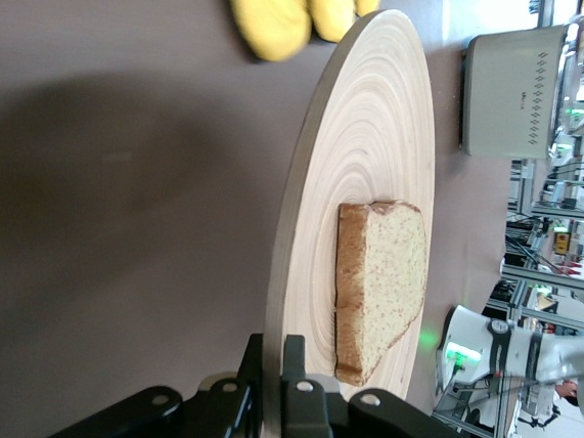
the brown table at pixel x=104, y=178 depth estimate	10.0 inches.
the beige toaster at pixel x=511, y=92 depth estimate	29.3 inches.
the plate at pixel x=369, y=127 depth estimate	9.6 inches.
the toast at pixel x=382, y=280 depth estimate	10.0 inches.
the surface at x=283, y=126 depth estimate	15.2 inches.
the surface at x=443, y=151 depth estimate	30.5 inches.
